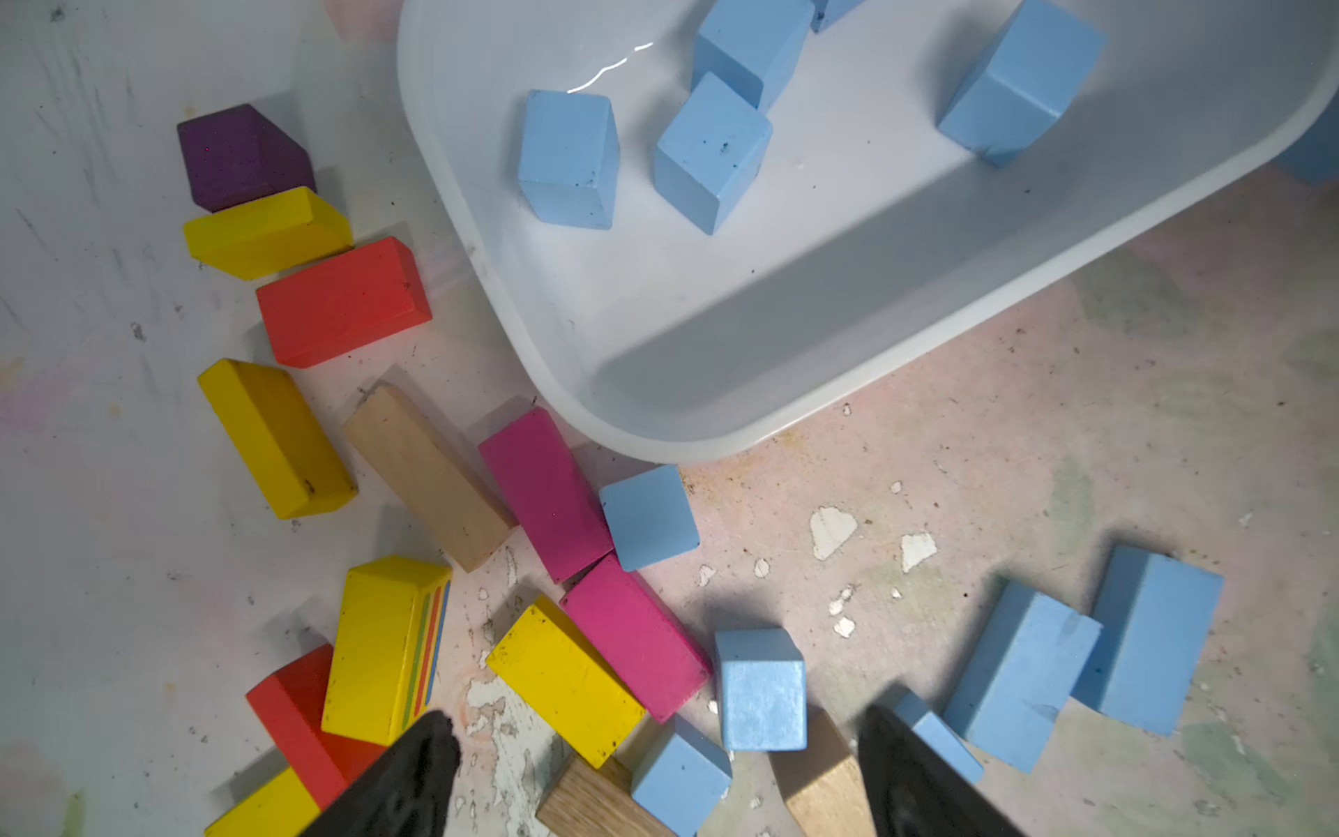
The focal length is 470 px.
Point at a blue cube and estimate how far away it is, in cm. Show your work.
Location: (1029, 74)
Opposite edges: (981, 56), (1064, 111)
Span in the image = √((1064 − 981)² + (111 − 56)²) = 100 px
True span ≈ 3.2 cm
Distance from the camera = focal length × true span ÷ span in the image = 470 × 3.2 ÷ 100 = 15.0 cm
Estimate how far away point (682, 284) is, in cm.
19.0
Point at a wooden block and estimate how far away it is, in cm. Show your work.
Location: (392, 434)
Opposite edges: (363, 402), (494, 550)
Span in the image = √((494 − 363)² + (550 − 402)²) = 198 px
True span ≈ 7.6 cm
Distance from the camera = focal length × true span ÷ span in the image = 470 × 7.6 ÷ 198 = 18.0 cm
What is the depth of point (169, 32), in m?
0.201
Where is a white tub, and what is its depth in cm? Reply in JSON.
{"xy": [685, 341], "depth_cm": 19.1}
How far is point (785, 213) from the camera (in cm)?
18.8
